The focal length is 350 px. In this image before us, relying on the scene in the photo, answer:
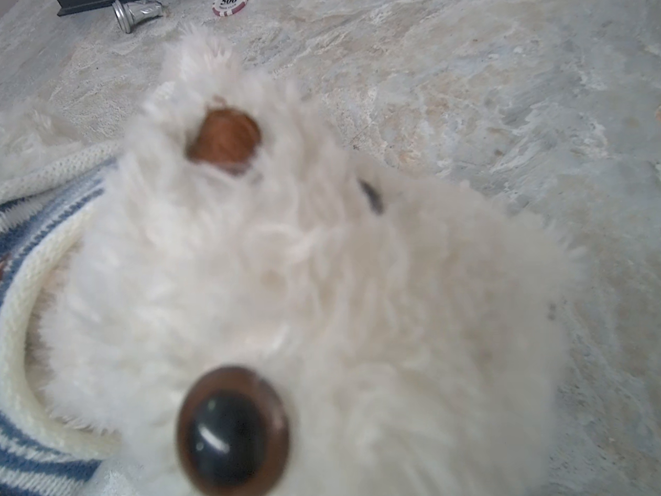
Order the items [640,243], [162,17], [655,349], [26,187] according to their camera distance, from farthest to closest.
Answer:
[162,17] > [640,243] > [655,349] > [26,187]

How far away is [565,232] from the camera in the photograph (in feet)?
0.71

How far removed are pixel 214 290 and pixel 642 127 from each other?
10.80 inches

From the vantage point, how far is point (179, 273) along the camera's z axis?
0.212 feet

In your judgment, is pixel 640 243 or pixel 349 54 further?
pixel 349 54

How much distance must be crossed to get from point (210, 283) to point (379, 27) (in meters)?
0.32

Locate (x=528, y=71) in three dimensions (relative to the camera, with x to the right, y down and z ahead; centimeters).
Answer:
(13.0, -11.2, 27.2)

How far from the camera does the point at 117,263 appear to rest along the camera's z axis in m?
0.07

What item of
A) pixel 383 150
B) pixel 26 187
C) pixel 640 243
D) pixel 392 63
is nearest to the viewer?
pixel 26 187

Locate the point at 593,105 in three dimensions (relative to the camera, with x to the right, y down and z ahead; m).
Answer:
(0.157, -0.081, 0.252)

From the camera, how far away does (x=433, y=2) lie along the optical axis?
0.32 m

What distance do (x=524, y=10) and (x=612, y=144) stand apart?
0.421 feet

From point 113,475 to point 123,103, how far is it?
309 mm

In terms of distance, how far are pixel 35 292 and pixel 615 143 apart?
0.976 ft

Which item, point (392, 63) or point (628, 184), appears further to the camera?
point (392, 63)

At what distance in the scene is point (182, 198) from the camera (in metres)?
0.07

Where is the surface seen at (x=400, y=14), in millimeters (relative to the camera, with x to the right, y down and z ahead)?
(55, -184, 321)

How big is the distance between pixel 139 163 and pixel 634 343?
0.726 feet

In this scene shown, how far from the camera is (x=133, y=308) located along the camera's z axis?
66 millimetres

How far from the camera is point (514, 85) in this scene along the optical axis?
268mm

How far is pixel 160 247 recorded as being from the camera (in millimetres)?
66

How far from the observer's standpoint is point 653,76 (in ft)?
0.84

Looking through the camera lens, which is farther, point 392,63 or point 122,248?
point 392,63
